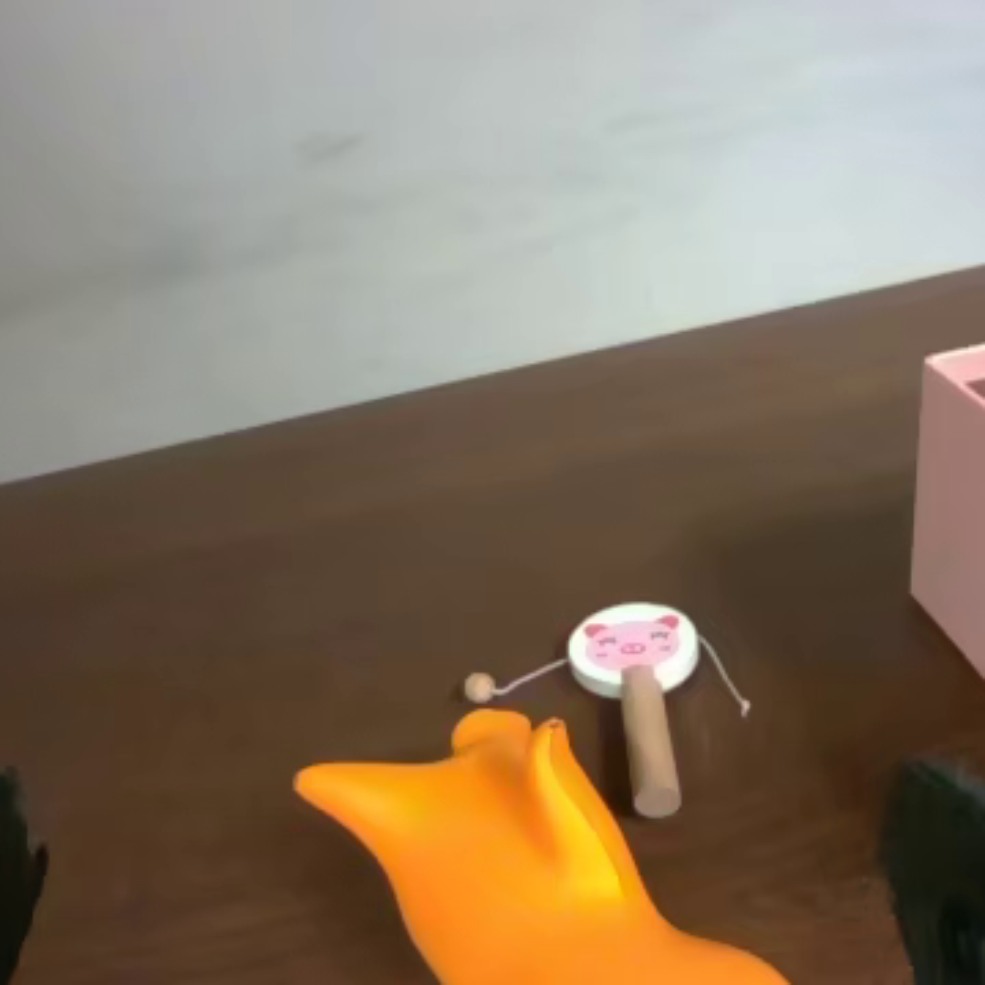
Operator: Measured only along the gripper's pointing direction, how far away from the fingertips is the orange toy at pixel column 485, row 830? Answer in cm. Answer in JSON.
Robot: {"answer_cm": 9.3}
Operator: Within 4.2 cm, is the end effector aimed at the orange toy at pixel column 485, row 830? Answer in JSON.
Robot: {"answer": false}
